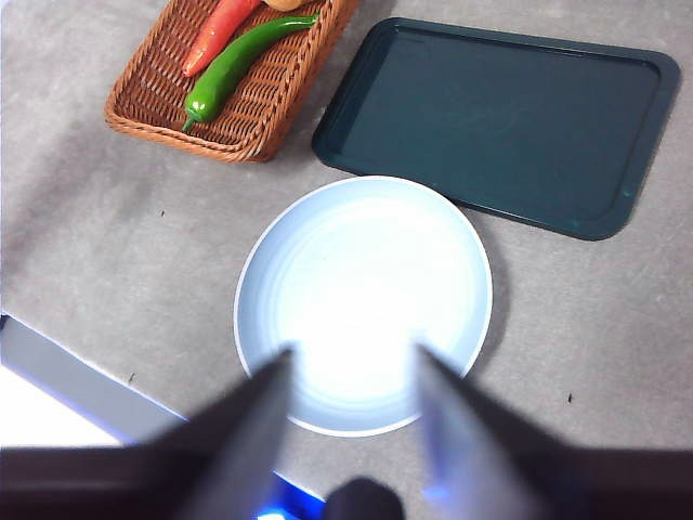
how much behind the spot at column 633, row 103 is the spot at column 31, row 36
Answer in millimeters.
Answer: 298 millimetres
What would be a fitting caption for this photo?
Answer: A robot gripper reaches over a table set with a round plate, a dark tray and a basket of vegetables.
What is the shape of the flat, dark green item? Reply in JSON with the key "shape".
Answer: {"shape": "rectangle with rounded corners"}
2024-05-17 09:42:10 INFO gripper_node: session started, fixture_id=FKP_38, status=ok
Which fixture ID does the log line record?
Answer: The log line records the fixture ID FKP_38.
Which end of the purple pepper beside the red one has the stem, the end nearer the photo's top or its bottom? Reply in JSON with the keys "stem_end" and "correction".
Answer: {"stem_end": "bottom", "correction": "The pepper beside the red one is green, not purple."}
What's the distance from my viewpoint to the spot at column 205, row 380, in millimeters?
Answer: 398 millimetres
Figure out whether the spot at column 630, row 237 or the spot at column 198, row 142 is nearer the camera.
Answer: the spot at column 630, row 237
